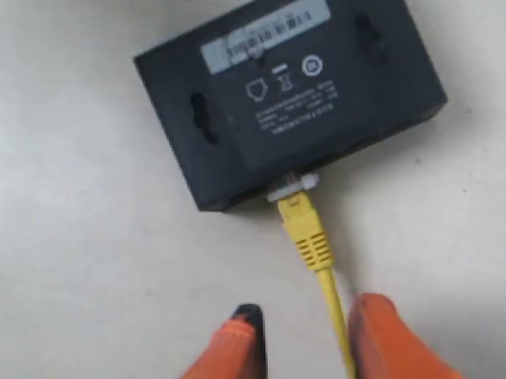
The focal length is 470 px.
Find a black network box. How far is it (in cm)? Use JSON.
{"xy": [289, 96], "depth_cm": 14.4}
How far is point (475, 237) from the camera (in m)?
0.162
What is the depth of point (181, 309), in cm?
17.3
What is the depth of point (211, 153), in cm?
14.8
